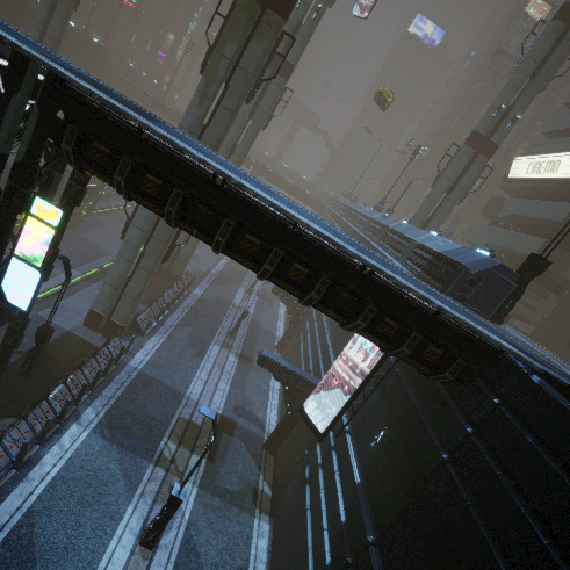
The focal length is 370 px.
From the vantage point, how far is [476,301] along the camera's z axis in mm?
14218

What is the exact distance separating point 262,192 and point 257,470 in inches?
589

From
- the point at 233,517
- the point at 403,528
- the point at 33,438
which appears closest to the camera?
the point at 403,528

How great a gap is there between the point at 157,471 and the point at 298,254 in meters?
11.8

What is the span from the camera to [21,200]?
29.7ft

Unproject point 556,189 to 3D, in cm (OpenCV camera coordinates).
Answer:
(2252, -792, 3179)

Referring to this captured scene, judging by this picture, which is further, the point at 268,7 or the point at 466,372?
the point at 268,7

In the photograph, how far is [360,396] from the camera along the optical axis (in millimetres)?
15268

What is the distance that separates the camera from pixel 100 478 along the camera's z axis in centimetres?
1348

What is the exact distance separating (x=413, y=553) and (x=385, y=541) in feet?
3.65

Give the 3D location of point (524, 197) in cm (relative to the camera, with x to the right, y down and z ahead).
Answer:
(2265, -828, 3621)

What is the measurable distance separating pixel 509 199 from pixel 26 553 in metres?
41.3

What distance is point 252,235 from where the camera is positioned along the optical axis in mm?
8923

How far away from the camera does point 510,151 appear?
52.1 m

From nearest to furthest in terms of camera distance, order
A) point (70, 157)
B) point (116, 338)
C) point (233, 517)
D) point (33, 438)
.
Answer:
point (70, 157) → point (33, 438) → point (233, 517) → point (116, 338)

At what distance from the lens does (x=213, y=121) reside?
1732cm

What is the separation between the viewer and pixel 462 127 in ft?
218

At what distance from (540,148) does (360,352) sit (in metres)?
32.0

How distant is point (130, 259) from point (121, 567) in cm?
1317

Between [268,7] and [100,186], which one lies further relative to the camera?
[100,186]

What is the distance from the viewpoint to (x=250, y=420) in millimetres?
21411

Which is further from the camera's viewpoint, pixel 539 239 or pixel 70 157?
pixel 539 239

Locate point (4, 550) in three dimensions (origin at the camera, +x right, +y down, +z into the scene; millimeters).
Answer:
(-7926, 7484, 10157)
